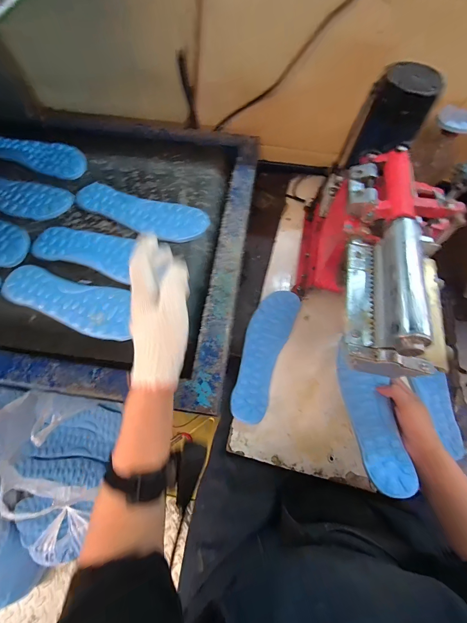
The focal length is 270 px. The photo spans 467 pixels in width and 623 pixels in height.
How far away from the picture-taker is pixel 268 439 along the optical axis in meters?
0.465

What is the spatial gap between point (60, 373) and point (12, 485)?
0.358 metres

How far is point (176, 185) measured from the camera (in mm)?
560

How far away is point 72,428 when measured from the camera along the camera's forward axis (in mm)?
716

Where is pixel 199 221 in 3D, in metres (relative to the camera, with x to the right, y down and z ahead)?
(-0.064, -0.170, 0.520)

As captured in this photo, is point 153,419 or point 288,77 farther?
point 288,77

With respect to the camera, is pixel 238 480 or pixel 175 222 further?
pixel 175 222

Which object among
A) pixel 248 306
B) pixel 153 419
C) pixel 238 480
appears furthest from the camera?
pixel 248 306

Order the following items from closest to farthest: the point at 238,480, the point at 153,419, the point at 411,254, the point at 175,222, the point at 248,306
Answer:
the point at 153,419
the point at 411,254
the point at 238,480
the point at 175,222
the point at 248,306

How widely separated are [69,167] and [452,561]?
88.9cm

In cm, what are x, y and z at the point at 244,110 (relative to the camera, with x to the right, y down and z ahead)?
(2.4, -43.2, 58.9)

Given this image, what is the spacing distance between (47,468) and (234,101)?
0.939 m

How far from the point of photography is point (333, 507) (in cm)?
44.4

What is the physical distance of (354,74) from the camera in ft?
1.552

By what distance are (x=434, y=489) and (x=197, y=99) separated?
0.785 metres

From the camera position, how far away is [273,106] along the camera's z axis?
0.570 metres

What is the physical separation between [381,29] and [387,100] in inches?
5.35

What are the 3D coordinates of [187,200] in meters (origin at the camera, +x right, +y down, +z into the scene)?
(-0.091, -0.220, 0.544)

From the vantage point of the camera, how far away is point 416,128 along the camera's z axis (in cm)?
41.4

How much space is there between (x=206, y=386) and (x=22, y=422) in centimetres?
58.0

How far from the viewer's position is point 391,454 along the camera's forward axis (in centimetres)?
37.5

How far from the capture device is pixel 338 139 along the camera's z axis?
562mm
